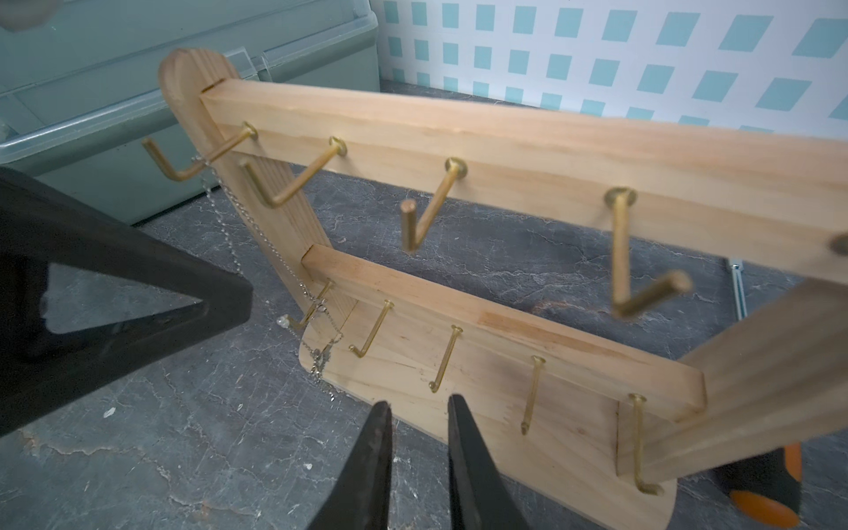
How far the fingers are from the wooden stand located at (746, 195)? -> 97 millimetres
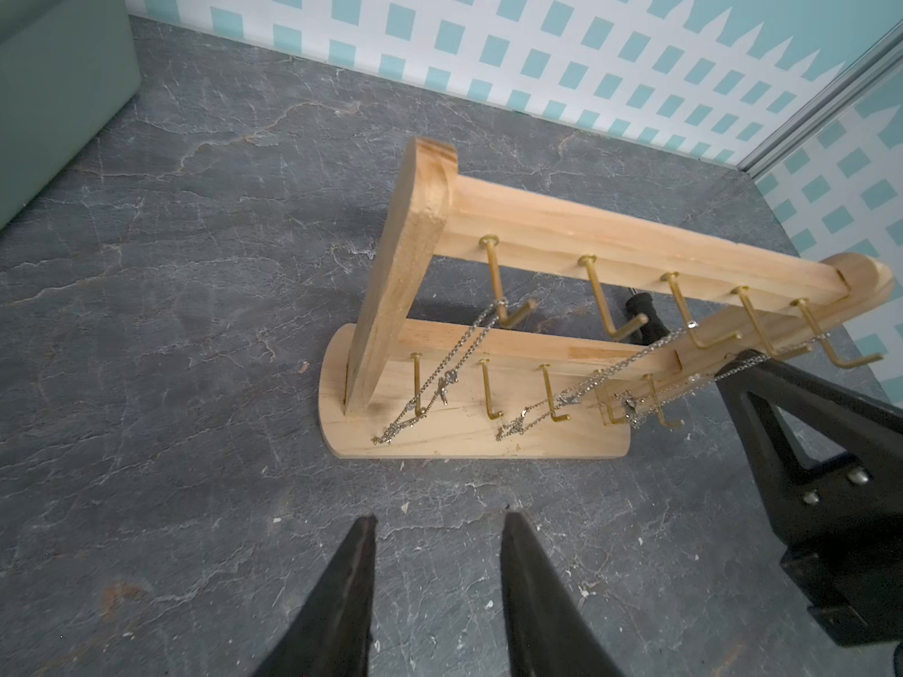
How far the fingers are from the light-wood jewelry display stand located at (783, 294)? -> 186 millimetres
